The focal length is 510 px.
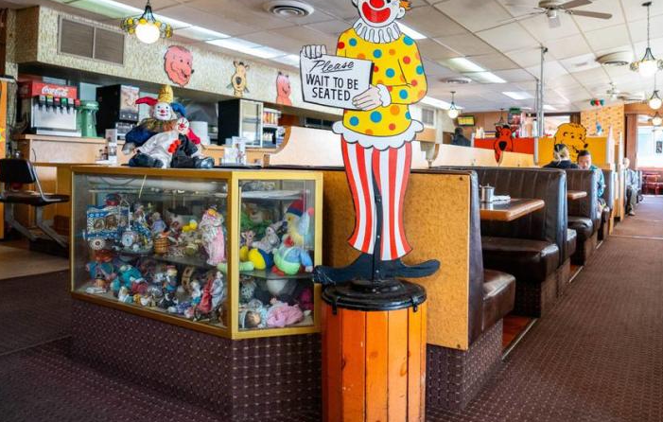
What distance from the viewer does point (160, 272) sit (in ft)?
7.88

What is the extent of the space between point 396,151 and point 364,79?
28 centimetres

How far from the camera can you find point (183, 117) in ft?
9.22

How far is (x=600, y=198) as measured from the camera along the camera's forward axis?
6.06 meters

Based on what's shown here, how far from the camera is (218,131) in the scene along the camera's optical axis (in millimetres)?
9254

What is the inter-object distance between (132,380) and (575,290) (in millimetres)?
3236

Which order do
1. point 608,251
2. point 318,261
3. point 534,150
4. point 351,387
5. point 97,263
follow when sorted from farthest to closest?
point 534,150
point 608,251
point 97,263
point 318,261
point 351,387

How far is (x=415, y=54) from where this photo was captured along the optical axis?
1.87 metres

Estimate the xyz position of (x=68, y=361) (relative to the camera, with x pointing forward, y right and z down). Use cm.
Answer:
(264, -130, 74)

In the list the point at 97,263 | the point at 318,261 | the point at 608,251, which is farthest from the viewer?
the point at 608,251

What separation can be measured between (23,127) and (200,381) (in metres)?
5.69

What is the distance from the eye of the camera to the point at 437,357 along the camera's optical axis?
2.11 metres

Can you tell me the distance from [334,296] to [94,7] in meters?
6.00

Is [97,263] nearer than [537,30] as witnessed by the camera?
Yes

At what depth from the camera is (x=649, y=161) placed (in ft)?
57.2

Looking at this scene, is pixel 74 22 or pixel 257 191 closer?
pixel 257 191

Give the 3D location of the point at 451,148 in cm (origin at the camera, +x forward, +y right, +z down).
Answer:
(612, 147, -77)

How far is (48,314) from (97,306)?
44.4 inches

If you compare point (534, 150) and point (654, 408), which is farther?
point (534, 150)

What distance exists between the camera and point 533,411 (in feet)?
6.76

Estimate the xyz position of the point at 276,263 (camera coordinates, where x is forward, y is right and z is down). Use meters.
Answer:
(2.12, -0.22, 0.21)

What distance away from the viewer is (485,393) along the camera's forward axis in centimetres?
223

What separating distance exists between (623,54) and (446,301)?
8487 millimetres
